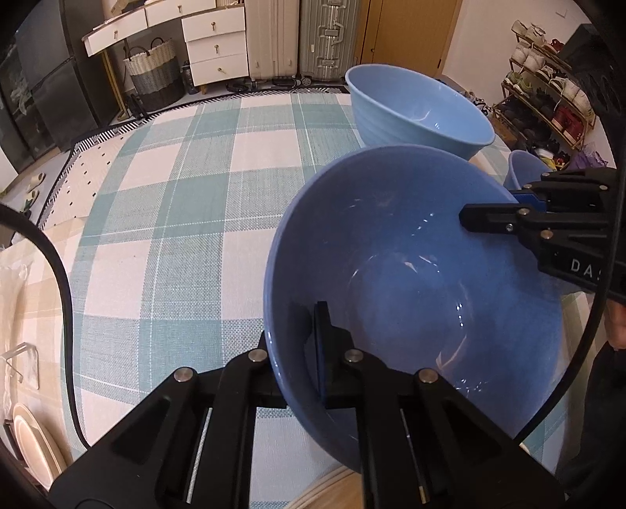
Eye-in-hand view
In the real scene, the surface at x=453, y=63 and the surface at x=277, y=156 are separated by 3092 millimeters, point to point.
The distance from the camera to the surface at x=173, y=105 is 1439 millimeters.
Of the surface at x=277, y=156 and the surface at x=453, y=63, the one with the larger depth is the surface at x=453, y=63.
Of the pair the surface at x=439, y=272 and the surface at x=354, y=375, the one farther out is the surface at x=439, y=272.
Of the surface at x=436, y=99 and the surface at x=432, y=260, the camera is farther from the surface at x=436, y=99.
